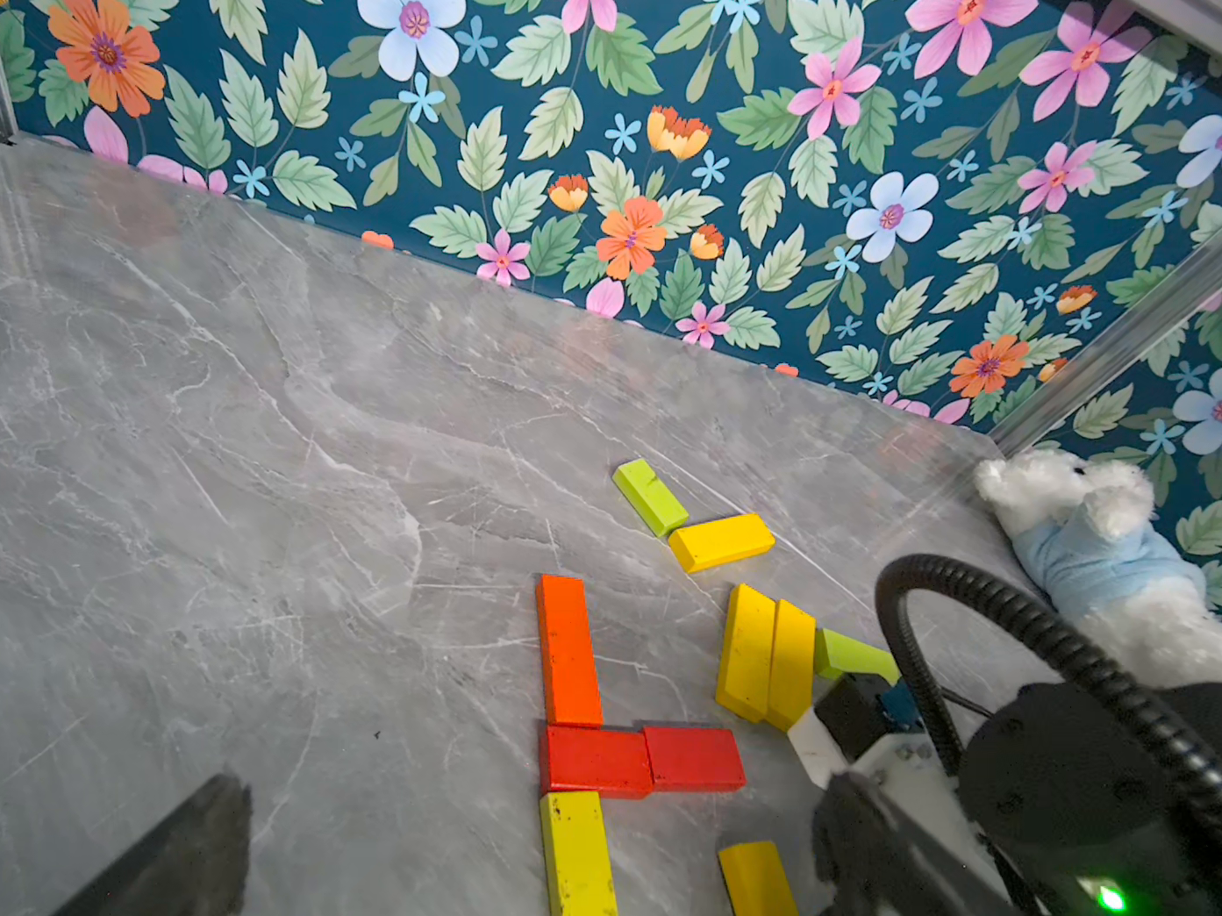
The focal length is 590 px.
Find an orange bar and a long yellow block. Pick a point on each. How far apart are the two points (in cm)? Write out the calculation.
Orange bar: pixel (566, 634), depth ≈ 35.7 cm
Long yellow block: pixel (571, 813), depth ≈ 29.5 cm
Gap across the image ≈ 6.8 cm
Depth gap = 35.7 - 29.5 = 6.2 cm
Straight-line distance = √(gap across the image² + depth gap²) = √(6.8² + 6.2²) = 9.2 cm
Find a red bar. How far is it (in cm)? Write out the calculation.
Location: (589, 759)
Opposite edges: (541, 758), (650, 767)
Size in the image = √((650 - 541)² + (767 - 758)²) = 109 px
Physical size ≈ 6.2 cm
Depth = focal length · physical size / size in the image = 590 · 6.2 / 109 = 33.6 cm
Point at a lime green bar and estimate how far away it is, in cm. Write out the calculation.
Location: (647, 492)
Opposite edges: (624, 464), (675, 528)
Size in the image = √((675 - 624)² + (528 - 464)²) = 82 px
Physical size ≈ 6.3 cm
Depth = focal length · physical size / size in the image = 590 · 6.3 / 82 = 45.3 cm
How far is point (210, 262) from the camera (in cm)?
48.6
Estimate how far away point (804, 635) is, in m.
0.42
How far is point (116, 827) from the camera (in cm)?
24.4
